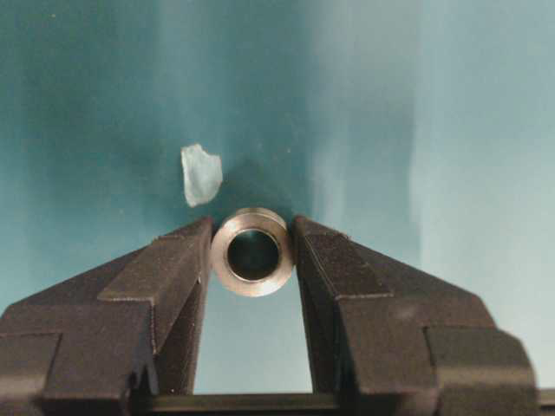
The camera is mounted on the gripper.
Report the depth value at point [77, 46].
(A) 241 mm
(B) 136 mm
B
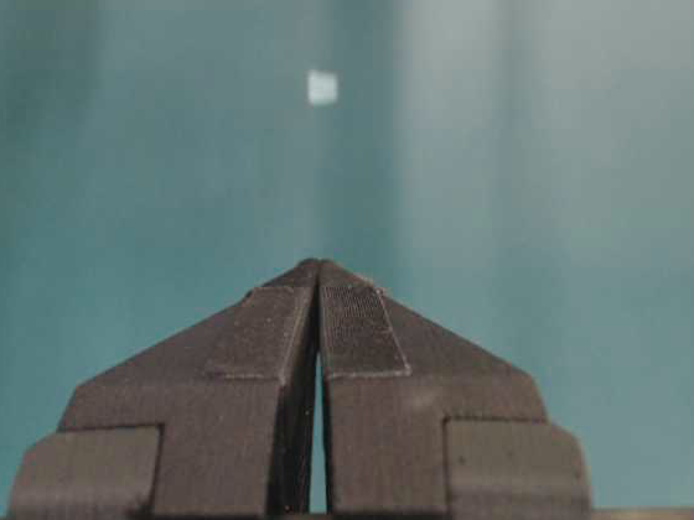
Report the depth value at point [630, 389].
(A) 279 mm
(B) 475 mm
A
